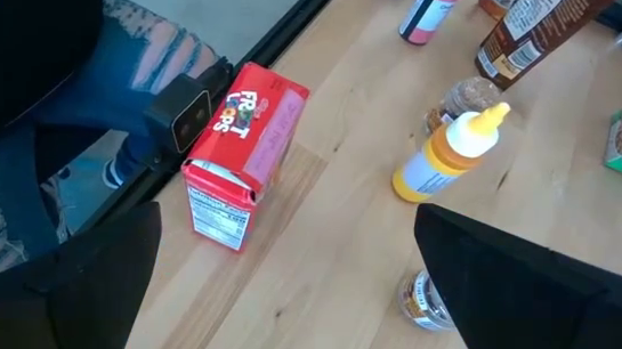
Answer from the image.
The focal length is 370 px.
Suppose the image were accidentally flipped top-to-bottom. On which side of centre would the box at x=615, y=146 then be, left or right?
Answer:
right
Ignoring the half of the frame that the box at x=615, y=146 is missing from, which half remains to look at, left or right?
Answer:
right
